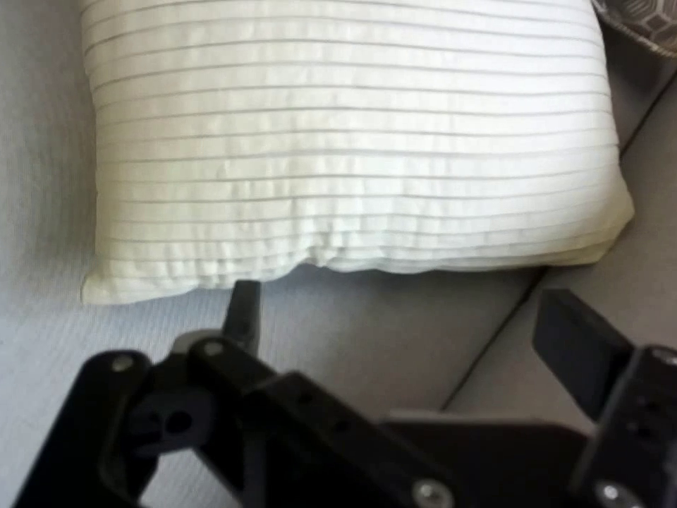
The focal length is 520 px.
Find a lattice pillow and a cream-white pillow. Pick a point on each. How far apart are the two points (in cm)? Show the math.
Lattice pillow: at (663, 22), depth ≈ 43.9 cm
Cream-white pillow: at (348, 156), depth ≈ 33.1 cm
Offset in the image plane ≈ 31.0 cm
Depth offset = 43.9 - 33.1 = 10.8 cm
Total distance = sqrt(offset in the image plane^2 + depth offset^2) = sqrt(31.0^2 + 10.8^2) = 32.8 cm
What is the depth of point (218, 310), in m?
0.433
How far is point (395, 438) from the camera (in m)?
0.080
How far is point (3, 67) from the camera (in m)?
0.397
